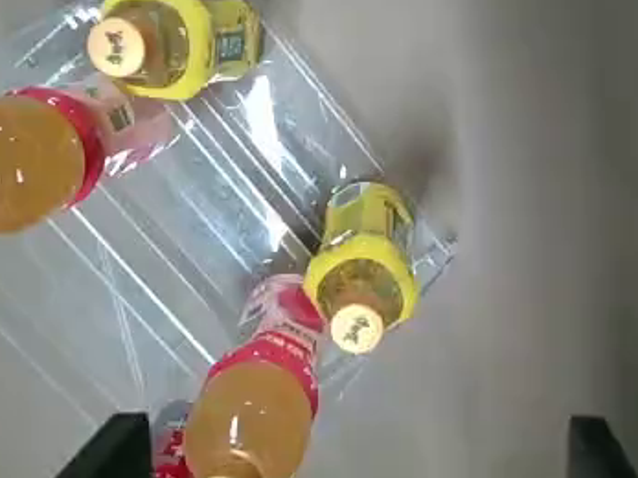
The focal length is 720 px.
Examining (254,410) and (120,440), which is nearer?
(120,440)

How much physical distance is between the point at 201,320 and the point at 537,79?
1.135 feet

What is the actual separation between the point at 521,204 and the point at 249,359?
0.277 meters

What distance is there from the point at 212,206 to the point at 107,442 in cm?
47.3

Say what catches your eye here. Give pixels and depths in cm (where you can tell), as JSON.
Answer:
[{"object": "orange drink", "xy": [254, 418], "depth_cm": 37.2}, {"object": "clear bottle tray", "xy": [160, 280]}, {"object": "yellow bottle", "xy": [357, 280], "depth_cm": 41.1}]

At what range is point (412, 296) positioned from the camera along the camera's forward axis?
430 millimetres

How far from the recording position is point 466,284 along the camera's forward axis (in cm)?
59.8

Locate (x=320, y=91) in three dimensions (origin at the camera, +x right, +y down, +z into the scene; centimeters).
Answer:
(0.2, -11.7, 56.1)

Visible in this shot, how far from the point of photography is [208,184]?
1.951 feet

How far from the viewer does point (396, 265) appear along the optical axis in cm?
42.1

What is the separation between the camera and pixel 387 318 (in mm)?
391

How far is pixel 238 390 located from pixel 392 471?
1.061ft

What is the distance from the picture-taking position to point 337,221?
20.04 inches

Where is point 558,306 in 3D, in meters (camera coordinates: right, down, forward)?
(0.204, 0.057, 0.595)

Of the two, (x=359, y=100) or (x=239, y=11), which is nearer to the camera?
(x=239, y=11)

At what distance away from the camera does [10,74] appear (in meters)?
0.555

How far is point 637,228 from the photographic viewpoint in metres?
0.567

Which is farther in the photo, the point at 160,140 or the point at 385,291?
the point at 160,140
